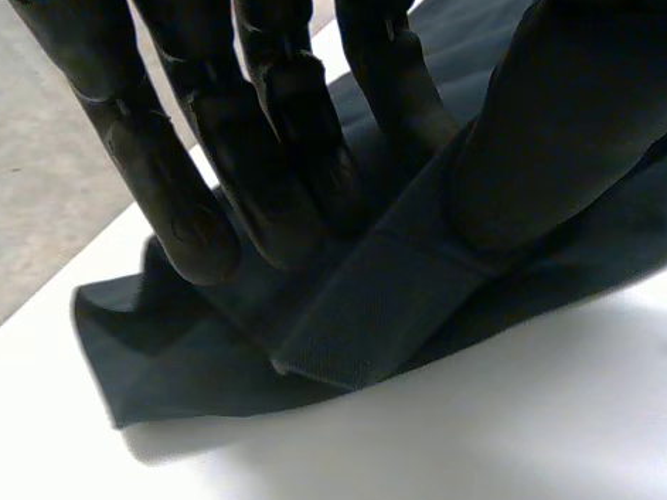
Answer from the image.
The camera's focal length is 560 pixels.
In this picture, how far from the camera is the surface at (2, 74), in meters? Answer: The surface at (2, 74) sits about 0.494 m away.
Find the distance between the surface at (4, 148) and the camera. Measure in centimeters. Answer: 49.3 cm or so.
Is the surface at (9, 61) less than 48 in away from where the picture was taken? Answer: Yes
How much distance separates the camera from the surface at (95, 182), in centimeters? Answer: The depth is 54.0 cm.
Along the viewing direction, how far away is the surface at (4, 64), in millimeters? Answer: Around 496 mm.
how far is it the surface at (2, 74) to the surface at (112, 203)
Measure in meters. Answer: ~0.140 m
